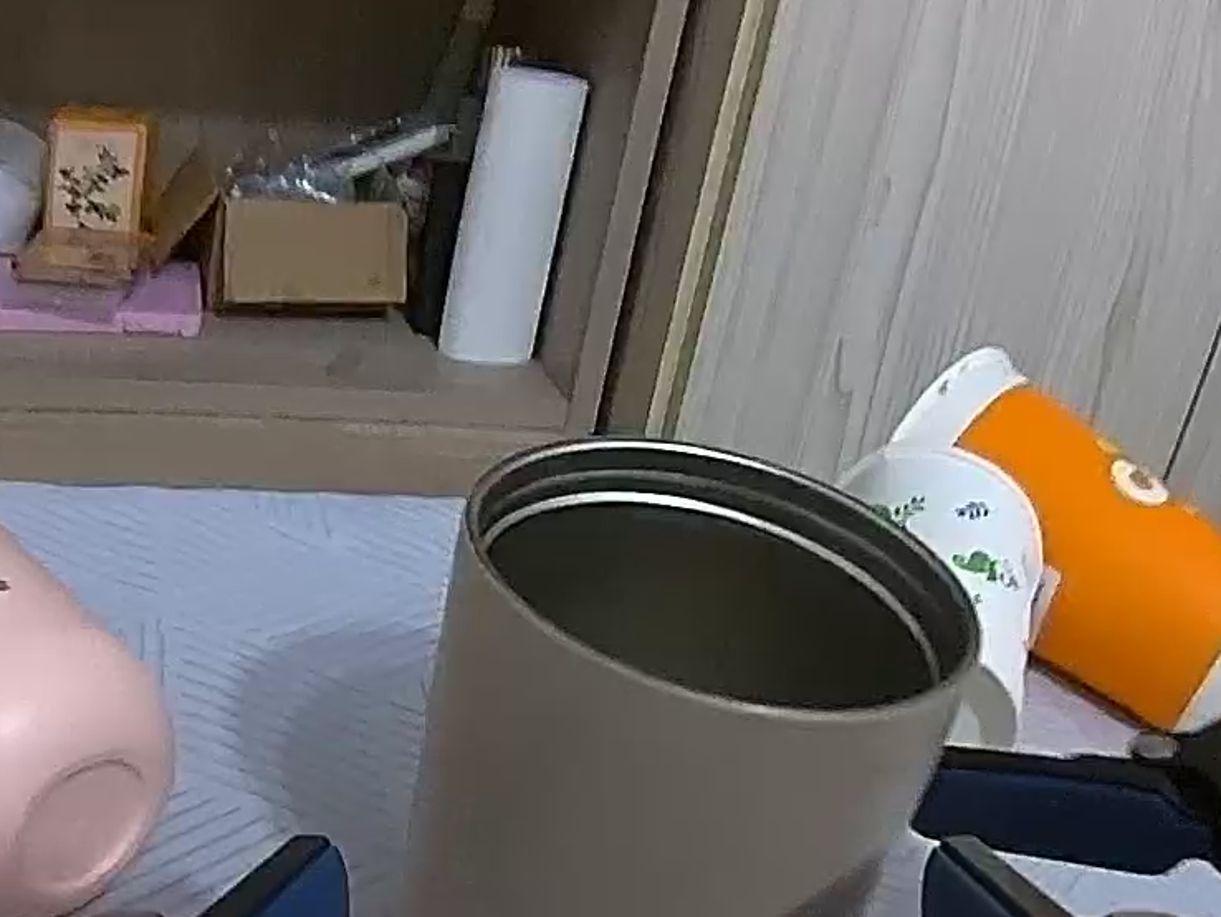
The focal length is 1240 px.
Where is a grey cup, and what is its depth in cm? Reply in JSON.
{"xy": [659, 775], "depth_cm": 14.9}
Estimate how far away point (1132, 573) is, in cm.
35.4
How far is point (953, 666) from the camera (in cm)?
16.6
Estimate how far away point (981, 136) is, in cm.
63.7
